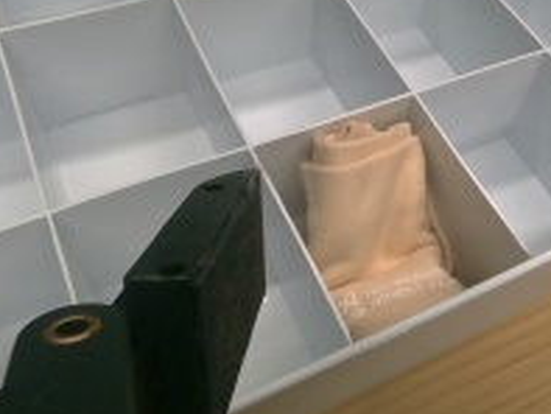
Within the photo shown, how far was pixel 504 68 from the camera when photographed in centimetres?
21.9

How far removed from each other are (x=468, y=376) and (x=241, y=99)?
5.99 inches

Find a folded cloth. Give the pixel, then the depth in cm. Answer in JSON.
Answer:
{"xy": [376, 222], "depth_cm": 20.0}

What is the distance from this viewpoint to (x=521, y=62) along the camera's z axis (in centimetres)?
22.0

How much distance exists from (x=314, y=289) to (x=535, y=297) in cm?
8.5

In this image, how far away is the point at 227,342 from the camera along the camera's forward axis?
0.083 meters

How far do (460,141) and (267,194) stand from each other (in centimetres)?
10.1

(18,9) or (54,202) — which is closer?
(54,202)

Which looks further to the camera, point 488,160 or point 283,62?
point 283,62

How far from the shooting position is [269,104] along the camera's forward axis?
27.6 cm

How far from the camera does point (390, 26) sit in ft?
0.968

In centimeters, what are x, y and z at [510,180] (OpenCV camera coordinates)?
(10.3, -1.2, 25.4)

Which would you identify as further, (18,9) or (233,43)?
(18,9)

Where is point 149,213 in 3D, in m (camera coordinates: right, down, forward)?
(-0.039, 0.002, 0.202)

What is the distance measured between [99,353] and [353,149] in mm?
135

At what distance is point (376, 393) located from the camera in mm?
212

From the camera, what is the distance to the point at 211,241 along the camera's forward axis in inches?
3.13

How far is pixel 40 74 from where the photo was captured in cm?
24.1
